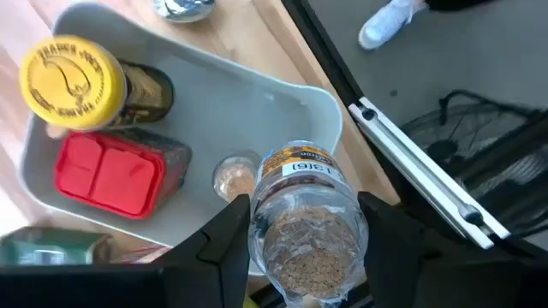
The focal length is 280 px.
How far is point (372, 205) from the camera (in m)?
0.091
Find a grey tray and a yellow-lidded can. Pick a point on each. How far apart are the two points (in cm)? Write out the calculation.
Grey tray: pixel (241, 111), depth ≈ 26.0 cm
Yellow-lidded can: pixel (71, 74), depth ≈ 14.5 cm
Offset in the image plane ≈ 7.5 cm
Depth offset = 26.0 - 14.5 = 11.5 cm
Straight-line distance = √(offset in the image plane² + depth offset²) = √(7.5² + 11.5²) = 13.7 cm
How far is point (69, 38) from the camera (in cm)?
14.2
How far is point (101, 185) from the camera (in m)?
0.181
